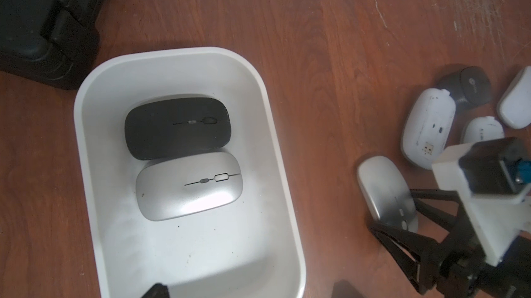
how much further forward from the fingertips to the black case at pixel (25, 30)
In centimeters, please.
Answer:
13.7 cm
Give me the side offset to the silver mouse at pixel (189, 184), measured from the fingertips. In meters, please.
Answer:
Left 0.064 m
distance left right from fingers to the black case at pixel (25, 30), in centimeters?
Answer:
Left 18.3 cm
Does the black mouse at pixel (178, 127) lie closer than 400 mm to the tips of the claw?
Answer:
Yes
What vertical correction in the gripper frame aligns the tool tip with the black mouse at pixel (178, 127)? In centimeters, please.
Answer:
Up 2.4 cm
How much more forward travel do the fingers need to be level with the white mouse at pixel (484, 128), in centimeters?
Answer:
22.9 cm
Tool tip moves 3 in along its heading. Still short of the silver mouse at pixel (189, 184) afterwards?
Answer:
Yes
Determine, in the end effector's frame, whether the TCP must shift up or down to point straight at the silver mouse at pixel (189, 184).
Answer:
Down
